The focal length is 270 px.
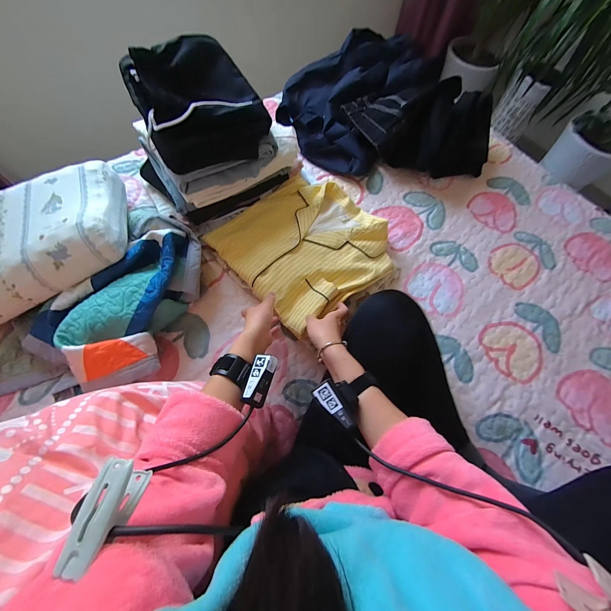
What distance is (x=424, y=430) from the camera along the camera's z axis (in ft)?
1.07

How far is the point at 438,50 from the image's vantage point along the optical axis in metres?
1.40

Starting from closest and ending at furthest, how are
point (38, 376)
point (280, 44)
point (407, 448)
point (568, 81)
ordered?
point (407, 448), point (38, 376), point (568, 81), point (280, 44)

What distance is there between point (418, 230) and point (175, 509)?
2.430 ft

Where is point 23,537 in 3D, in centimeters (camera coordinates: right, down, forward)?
(-24.0, 19.7, 22.9)

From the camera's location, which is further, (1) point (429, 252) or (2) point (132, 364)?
(1) point (429, 252)

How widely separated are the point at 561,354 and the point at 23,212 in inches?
46.24

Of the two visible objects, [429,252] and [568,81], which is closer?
[429,252]

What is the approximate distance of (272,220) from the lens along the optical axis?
616mm

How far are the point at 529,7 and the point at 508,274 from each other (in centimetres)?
133.7

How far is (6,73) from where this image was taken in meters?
0.88

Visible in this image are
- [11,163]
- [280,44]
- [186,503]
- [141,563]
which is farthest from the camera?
[280,44]

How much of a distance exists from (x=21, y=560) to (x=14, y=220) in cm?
57.4

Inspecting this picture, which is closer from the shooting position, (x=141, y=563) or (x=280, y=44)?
(x=141, y=563)

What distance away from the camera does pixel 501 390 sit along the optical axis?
0.58m

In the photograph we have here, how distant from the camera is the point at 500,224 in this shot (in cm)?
73.7

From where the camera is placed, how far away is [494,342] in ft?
2.03

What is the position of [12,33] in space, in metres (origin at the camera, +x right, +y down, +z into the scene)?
(-0.923, -0.856, 0.851)

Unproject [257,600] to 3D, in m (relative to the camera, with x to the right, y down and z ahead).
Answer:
(-0.025, 0.152, 0.139)

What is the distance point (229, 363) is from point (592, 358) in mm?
809

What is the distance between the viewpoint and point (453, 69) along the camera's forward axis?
56.43 inches

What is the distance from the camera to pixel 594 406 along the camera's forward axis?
0.58 metres

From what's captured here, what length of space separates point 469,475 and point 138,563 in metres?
0.30
